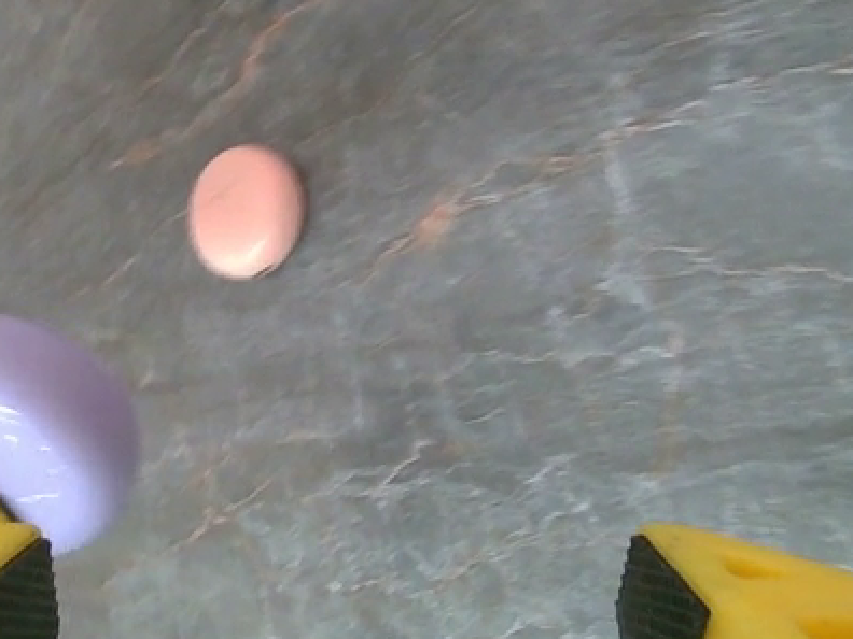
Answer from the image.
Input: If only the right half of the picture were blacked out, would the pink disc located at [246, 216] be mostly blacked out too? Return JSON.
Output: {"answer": "no"}
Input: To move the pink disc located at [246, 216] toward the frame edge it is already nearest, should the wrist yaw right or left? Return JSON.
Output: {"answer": "right"}
